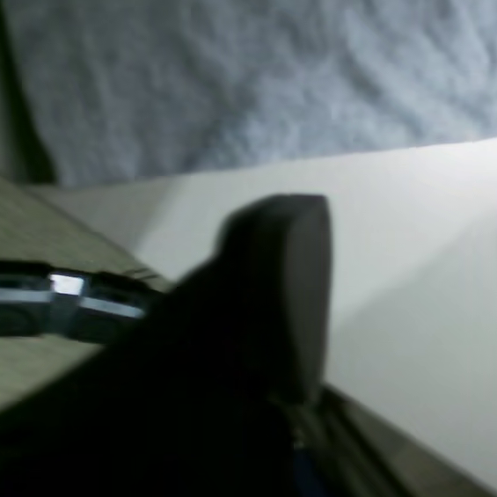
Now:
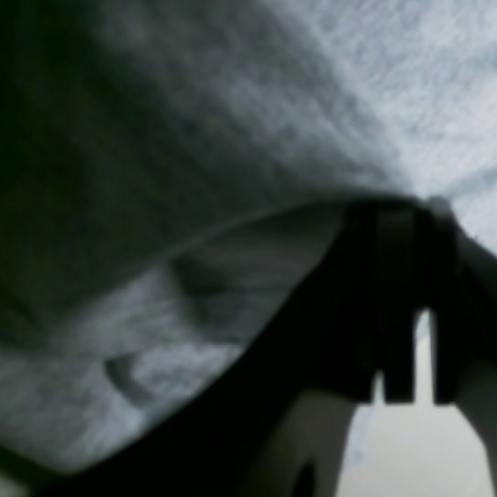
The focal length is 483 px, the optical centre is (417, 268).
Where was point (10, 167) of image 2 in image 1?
out of view
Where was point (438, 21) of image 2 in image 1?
out of view
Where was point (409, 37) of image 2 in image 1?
out of view
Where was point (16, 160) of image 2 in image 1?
out of view
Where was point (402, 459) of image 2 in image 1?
out of view
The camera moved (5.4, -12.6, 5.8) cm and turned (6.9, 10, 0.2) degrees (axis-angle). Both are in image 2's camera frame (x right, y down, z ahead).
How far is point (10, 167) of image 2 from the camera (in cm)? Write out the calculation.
In image 1: out of view, so can't triangulate
Estimated depth: about 10.9 cm
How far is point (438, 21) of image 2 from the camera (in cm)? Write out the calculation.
In image 1: out of view, so can't triangulate
Estimated depth: about 19.1 cm
